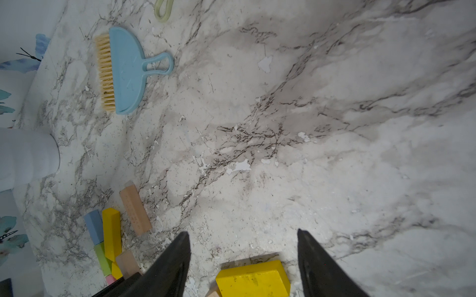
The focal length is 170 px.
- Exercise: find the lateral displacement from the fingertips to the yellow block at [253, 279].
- 1.6 cm to the right
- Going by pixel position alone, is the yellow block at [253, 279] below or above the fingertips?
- below
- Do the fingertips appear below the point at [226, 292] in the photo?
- no
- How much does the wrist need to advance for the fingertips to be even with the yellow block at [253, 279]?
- 4.7 cm
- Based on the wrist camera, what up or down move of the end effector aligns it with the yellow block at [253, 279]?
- 12.6 cm down
